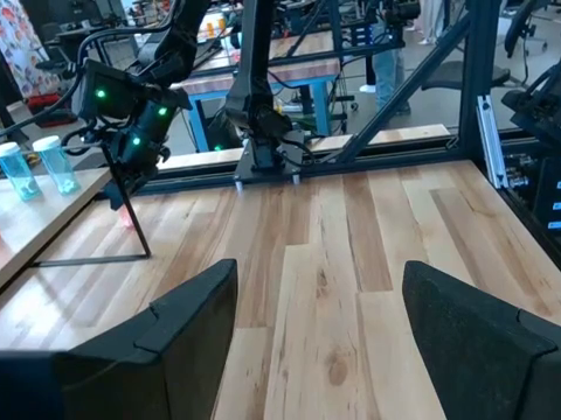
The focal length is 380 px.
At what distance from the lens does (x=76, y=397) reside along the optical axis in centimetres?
3.7

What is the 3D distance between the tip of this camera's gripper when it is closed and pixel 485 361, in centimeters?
4.8

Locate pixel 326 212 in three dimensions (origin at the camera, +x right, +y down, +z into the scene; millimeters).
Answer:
(72, 4, 585)

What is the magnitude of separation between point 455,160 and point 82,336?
2.054ft

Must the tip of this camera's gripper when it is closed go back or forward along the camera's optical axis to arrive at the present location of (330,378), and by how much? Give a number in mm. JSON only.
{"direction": "forward", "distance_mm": 236}

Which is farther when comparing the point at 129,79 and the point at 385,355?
the point at 129,79

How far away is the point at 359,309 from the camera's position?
1.339ft

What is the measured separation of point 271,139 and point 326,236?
23.0 cm

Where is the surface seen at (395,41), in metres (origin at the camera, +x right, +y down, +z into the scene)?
(0.493, -0.722, 1.600)

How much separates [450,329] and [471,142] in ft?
2.093

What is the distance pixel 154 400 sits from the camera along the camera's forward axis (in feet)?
0.178

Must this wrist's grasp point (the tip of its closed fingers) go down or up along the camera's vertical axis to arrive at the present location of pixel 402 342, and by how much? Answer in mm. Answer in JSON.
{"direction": "down", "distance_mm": 110}

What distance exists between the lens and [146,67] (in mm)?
497

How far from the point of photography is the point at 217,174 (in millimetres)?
743

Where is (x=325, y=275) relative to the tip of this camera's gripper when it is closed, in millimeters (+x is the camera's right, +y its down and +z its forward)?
(42, 61, 354)

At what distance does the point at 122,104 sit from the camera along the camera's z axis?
483mm

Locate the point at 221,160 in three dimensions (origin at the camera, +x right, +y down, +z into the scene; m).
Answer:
(-0.124, -0.105, 0.809)

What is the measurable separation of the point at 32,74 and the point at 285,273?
552.4cm

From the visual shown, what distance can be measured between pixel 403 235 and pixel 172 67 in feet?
1.247

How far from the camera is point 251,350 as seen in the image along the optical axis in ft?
1.275

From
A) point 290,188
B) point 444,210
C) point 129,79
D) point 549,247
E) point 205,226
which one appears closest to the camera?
point 549,247

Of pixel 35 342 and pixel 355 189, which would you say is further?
pixel 355 189

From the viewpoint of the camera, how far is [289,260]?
1.649 feet

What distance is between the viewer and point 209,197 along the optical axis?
695 millimetres

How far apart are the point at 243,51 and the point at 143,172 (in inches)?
9.33

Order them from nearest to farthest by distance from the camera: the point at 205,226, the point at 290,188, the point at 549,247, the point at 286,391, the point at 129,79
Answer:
the point at 286,391 < the point at 549,247 < the point at 129,79 < the point at 205,226 < the point at 290,188
